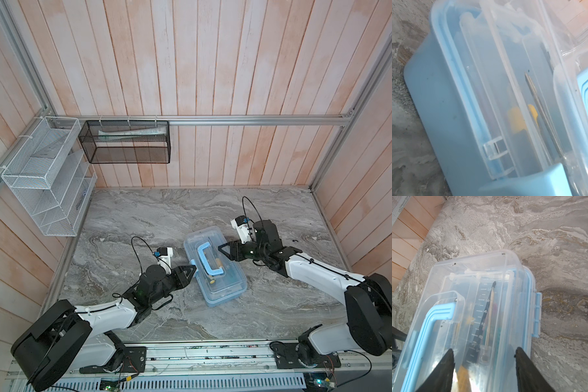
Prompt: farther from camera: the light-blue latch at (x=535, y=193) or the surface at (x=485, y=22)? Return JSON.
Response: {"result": "surface at (x=485, y=22)"}

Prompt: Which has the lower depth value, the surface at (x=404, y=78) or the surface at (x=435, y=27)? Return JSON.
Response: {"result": "surface at (x=435, y=27)"}

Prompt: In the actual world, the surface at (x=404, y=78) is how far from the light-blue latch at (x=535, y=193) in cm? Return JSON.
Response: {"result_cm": 14.4}

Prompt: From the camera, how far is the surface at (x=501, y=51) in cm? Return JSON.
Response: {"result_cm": 11.0}

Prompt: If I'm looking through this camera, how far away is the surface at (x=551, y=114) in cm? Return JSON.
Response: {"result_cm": 9.7}

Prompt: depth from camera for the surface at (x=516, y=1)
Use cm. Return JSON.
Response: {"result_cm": 10.6}

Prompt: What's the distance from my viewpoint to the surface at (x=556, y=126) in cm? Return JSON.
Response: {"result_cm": 9.5}

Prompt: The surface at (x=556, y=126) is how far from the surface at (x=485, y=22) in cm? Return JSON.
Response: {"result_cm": 6.8}

